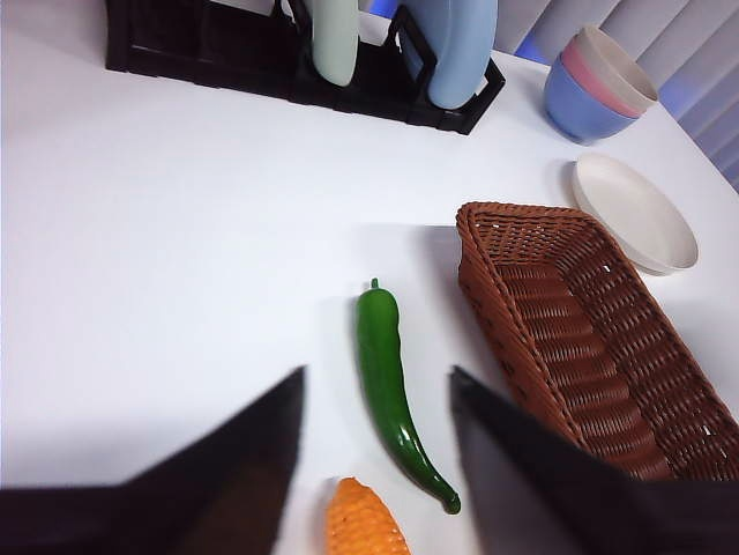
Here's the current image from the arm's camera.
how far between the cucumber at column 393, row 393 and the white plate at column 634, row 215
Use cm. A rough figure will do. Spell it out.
Fifty-three centimetres.
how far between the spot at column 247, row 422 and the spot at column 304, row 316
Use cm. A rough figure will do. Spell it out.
Twenty-eight centimetres.
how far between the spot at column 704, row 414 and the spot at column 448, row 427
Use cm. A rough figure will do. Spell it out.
Twenty centimetres.
